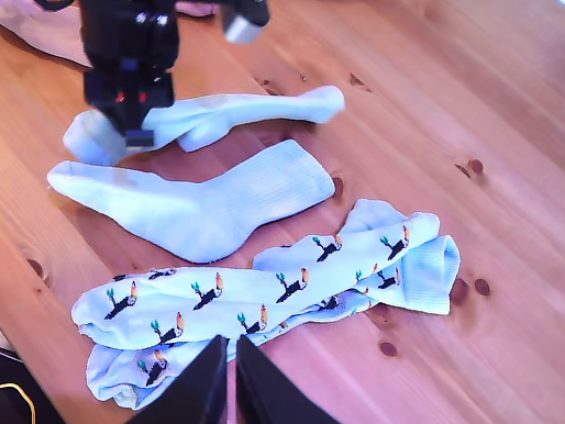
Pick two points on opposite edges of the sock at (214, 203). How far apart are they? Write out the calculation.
True size ≈ 19.2 cm
Edges: (106, 214), (334, 192)
Size in pixels = √((334 - 106)² + (214 - 192)²) = 229 px
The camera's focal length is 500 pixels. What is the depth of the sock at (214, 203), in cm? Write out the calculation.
Distance from the camera = focal length × true size / size in pixels = 500 × 19.2 / 229 = 41.9 cm
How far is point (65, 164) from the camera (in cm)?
39.2
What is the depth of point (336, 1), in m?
0.565
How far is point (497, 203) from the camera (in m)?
0.469
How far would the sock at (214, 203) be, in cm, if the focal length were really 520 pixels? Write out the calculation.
Distance from the camera = focal length × true size / size in pixels = 520 × 19.2 / 229 = 43.6 cm
